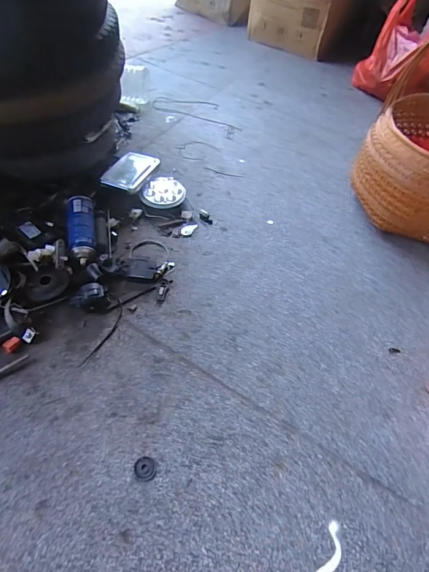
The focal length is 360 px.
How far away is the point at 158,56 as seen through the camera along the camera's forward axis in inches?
65.16

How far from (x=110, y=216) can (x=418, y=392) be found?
34.69 inches

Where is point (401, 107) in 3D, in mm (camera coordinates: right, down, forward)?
(550, -526, 1070)

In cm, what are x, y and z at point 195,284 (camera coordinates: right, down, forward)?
(-4.9, -0.4, 92.4)

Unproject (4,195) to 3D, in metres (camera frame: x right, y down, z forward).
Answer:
(-0.583, -0.253, 1.008)

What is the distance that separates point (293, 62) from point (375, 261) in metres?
1.196

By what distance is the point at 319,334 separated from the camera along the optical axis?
2.833 feet

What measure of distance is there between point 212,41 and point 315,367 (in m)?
1.746

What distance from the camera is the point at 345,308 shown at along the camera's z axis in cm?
91.1

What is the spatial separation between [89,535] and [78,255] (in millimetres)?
579

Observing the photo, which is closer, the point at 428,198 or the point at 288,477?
the point at 288,477

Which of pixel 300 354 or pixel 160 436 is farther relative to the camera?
pixel 300 354

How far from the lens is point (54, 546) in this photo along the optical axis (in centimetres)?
59.8

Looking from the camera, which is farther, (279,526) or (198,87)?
(198,87)

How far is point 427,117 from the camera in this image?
109.9 cm

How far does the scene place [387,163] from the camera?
36.98 inches

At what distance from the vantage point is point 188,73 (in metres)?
1.575

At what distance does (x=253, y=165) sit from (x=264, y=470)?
93.3cm

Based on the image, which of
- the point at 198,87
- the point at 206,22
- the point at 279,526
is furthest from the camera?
the point at 206,22

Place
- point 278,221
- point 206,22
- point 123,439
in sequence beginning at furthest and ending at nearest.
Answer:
point 206,22 > point 278,221 > point 123,439

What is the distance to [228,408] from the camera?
29.58 inches

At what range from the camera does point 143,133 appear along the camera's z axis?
4.264 ft

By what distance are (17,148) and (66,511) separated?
0.903 m
